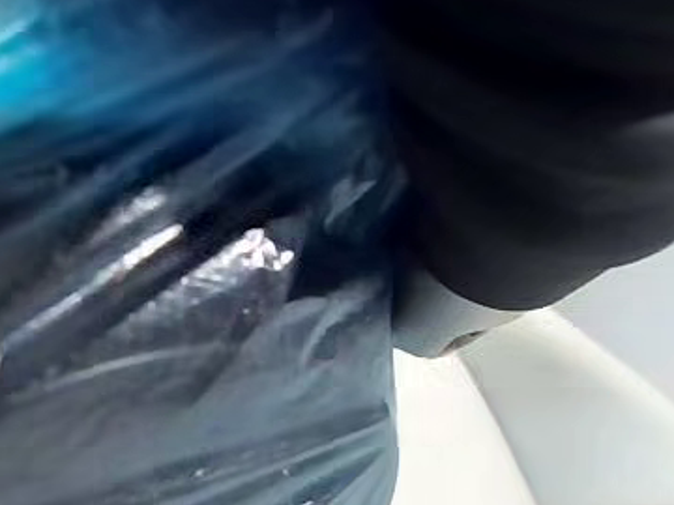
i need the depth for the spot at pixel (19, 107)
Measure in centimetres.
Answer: ~9.0 centimetres
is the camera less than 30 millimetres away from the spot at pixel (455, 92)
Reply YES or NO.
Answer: NO
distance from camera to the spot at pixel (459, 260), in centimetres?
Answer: ~8.0 centimetres
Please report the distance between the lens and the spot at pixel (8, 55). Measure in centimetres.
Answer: ~9.4 centimetres
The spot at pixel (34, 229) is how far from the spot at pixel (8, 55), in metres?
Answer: ~0.032 metres
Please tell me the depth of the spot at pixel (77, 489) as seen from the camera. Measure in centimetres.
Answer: ~8.6 centimetres
